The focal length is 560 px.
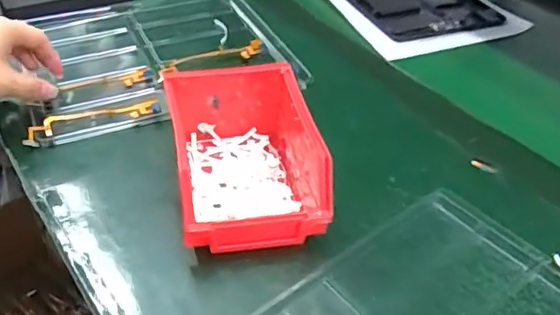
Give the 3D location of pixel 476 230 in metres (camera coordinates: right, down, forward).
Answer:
(0.146, 0.057, 0.458)

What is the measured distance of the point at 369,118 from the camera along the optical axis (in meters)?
0.55

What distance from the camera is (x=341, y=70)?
608 millimetres

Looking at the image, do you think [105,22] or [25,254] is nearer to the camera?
[105,22]

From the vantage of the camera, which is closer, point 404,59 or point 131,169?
point 131,169

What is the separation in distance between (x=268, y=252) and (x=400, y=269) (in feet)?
0.31

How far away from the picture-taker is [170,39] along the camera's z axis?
62.7 centimetres

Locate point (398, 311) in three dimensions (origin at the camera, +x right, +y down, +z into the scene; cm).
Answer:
(7.7, 10.4, 39.2)

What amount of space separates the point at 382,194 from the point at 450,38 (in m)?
0.31

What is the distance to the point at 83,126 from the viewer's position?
0.50 meters

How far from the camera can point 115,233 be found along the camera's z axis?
1.368 ft

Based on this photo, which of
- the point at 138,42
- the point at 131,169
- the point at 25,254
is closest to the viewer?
the point at 131,169

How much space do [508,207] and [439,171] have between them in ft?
0.19

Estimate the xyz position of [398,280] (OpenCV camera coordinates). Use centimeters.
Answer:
(8.0, 8.7, 41.2)

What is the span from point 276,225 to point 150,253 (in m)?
0.10

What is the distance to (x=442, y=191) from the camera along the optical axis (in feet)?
1.58

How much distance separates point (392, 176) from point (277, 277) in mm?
156

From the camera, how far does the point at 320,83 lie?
0.58m

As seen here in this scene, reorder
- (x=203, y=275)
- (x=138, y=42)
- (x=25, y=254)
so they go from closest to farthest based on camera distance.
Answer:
(x=203, y=275) < (x=138, y=42) < (x=25, y=254)

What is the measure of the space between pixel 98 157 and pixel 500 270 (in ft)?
1.08

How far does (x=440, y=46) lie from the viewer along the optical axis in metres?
0.69

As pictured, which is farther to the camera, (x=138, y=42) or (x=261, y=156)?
(x=138, y=42)

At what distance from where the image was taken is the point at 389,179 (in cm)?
49.4
